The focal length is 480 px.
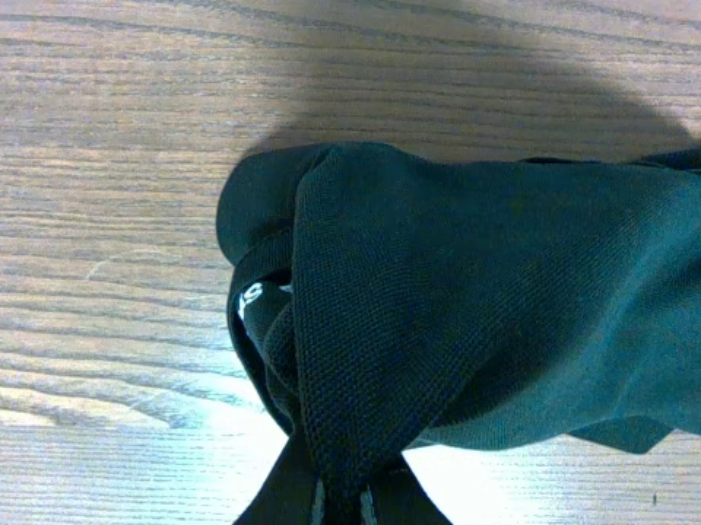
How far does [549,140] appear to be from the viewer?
0.230 meters

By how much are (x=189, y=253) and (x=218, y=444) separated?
10.1 cm

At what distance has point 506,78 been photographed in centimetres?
22.6

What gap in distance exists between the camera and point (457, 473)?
0.815 ft

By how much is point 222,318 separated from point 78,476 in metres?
0.118

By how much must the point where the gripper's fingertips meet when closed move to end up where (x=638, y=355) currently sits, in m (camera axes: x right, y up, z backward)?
(0.126, -0.006, -0.109)

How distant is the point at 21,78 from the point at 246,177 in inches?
4.74

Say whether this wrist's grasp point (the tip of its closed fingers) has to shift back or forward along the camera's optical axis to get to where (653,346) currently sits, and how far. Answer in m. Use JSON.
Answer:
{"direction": "forward", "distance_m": 0.111}

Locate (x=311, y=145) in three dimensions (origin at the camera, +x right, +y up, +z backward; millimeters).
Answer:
(-19, 56, -226)

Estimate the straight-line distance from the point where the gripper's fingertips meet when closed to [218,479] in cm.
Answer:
18.5

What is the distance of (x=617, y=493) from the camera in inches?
9.87

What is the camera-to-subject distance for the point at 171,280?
235 mm

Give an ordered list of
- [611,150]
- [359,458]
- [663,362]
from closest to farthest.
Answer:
[359,458] < [663,362] < [611,150]

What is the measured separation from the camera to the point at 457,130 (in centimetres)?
22.9

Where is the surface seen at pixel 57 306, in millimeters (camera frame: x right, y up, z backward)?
(-149, -23, -236)

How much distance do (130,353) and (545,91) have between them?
0.796 feet

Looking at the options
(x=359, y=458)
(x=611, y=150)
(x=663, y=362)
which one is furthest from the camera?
(x=611, y=150)

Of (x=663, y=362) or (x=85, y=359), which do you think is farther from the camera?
(x=85, y=359)

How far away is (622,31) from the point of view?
0.224 m

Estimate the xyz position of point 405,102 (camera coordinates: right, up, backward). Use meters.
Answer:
(0.026, 0.076, -0.227)

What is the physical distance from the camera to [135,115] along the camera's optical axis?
0.226 metres

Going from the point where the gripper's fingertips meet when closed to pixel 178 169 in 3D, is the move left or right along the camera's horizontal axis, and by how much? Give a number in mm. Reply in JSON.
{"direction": "left", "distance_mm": 81}

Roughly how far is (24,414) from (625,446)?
1.027 feet

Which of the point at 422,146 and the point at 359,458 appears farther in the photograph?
the point at 422,146

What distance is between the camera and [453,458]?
0.247 metres

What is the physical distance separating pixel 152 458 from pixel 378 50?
0.237m
